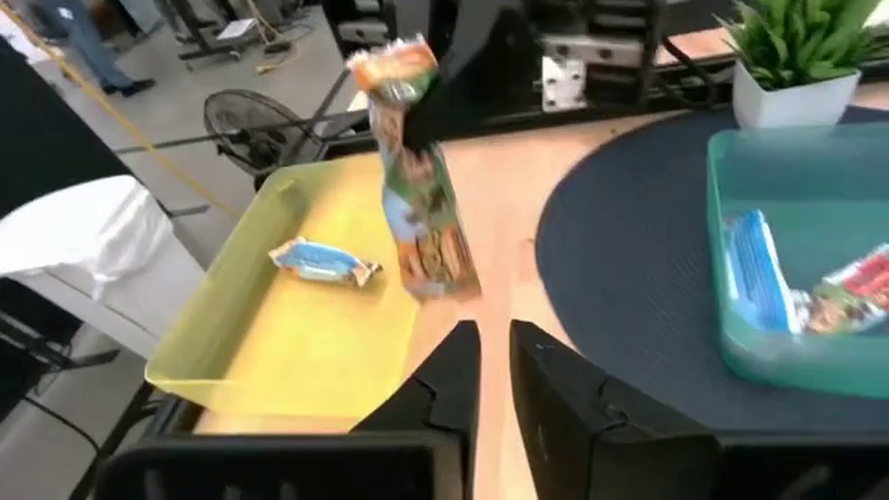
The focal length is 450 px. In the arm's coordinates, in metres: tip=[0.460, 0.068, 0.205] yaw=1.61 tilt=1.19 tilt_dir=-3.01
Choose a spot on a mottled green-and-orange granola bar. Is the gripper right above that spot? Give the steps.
Mottled green-and-orange granola bar: at (422, 209)
Where the gripper would land: below the image
Error right in the image ≈ -0.030 m
Error up in the image ≈ 0.103 m
Image right, in the arm's axes = (cos(yaw), sin(yaw)) = (cos(1.61), sin(1.61)) = (-0.039, 0.999)
Image up, in the arm's axes = (-sin(yaw), cos(yaw)) = (-0.999, -0.039)
Move = error right × image right + error up × image up = -0.030 × (-0.039, 0.999) + 0.103 × (-0.999, -0.039) = (-0.102, -0.034) m
Goal = tip + move = (0.460, 0.068) + (-0.102, -0.034) = (0.358, 0.034) m
Length of the move = √((-0.102)² + (-0.034)²) = 0.108 m
Lined up (within 0.02 m)? 0.108 ≥ 0.02, so no
